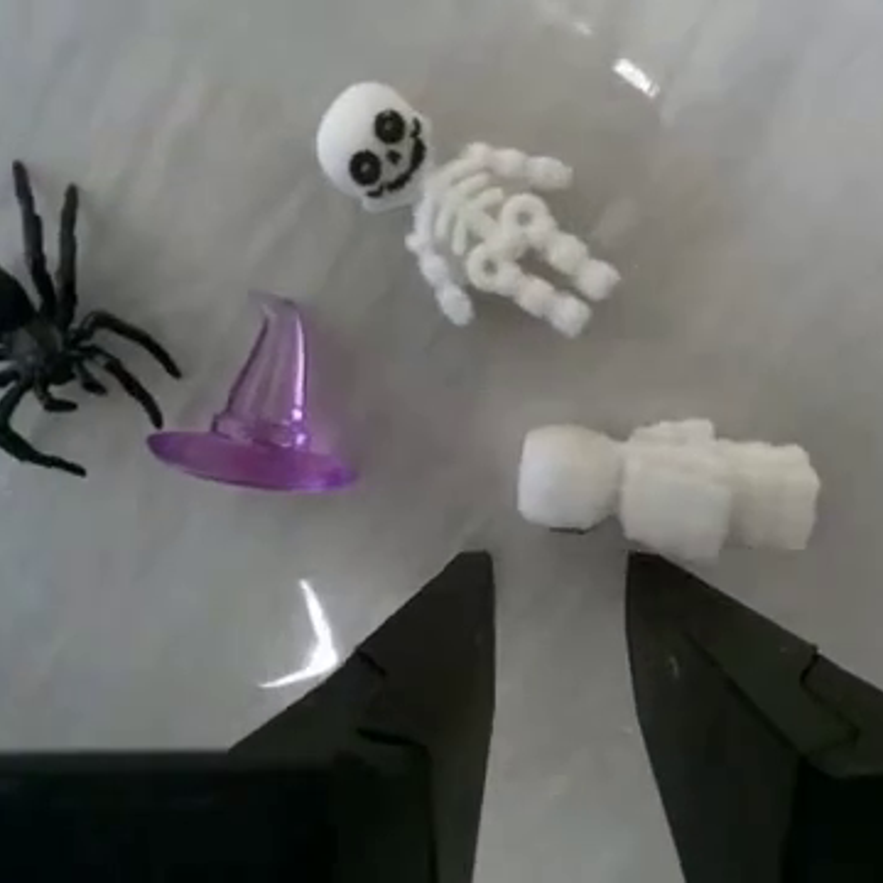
* **sideways offset of the white skeleton at [486, 221] from fingertips:** 1.0 centimetres to the left.
* **sideways offset of the black spider at [50, 351] from fingertips:** 6.1 centimetres to the left.
* **Gripper-view vertical move to the white skeleton at [486, 221]:** Up.
* **the white skeleton at [486, 221] distance from viewpoint:** 8.6 centimetres.
* **Image-frame vertical shift to point the jaws at the black spider at [50, 351]:** Up.
